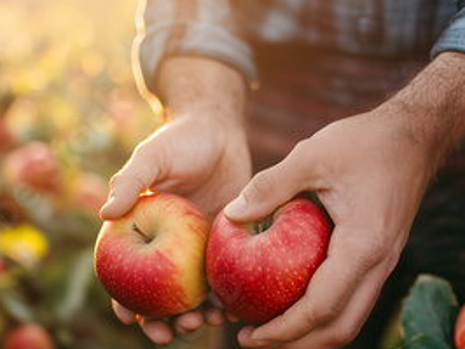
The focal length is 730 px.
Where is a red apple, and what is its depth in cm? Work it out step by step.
Pixel: (266, 259)
Endpoints: (219, 297), (324, 213)
Size in the image = sqrt((324 - 219)^2 + (297 - 213)^2) = 134 px
Physical size: about 8.0 cm
Depth = focal length * physical size / size in the image = 730 * 8.0 / 134 = 43.6 cm
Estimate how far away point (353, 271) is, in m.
0.418
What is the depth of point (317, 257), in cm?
43.3
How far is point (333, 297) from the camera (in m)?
0.417
